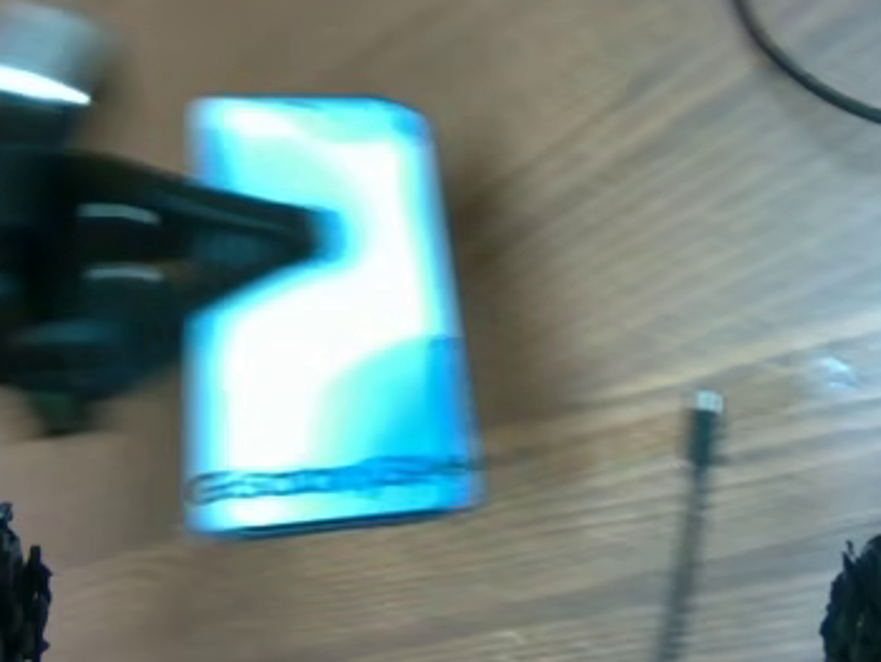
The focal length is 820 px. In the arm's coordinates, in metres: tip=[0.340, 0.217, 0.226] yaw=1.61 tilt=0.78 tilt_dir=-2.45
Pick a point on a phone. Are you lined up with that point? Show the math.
Phone: at (328, 388)
Going straight down, the gripper lands at: (794, 468)
Error right in the picture ≈ -0.112 m
Error up in the picture ≈ 0.025 m
Picture right, in the arm's axes = (cos(yaw), sin(yaw)) = (cos(1.61), sin(1.61)) = (-0.039, 0.999)
Picture up, in the arm's axes = (-sin(yaw), cos(yaw)) = (-0.999, -0.039)
Move = error right * picture right + error up * picture up = -0.112 * (-0.039, 0.999) + 0.025 * (-0.999, -0.039) = (-0.021, -0.113) m
New position = tip + move = (0.340, 0.217) + (-0.021, -0.113) = (0.319, 0.104) m
Distance to move = sqrt((-0.021)^2 + (-0.113)^2) = 0.115 m
Lined up (within 0.02 m)? 0.115 >= 0.02, so no
